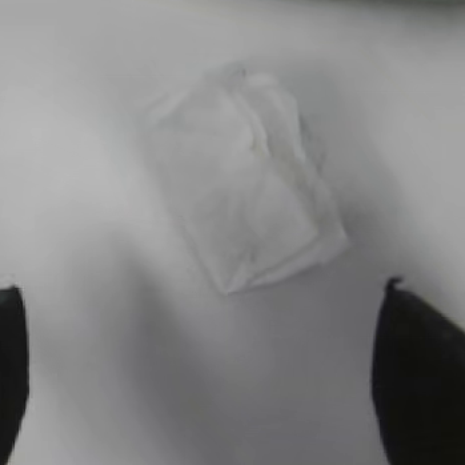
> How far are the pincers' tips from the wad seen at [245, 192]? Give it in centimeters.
about 8.0 centimetres
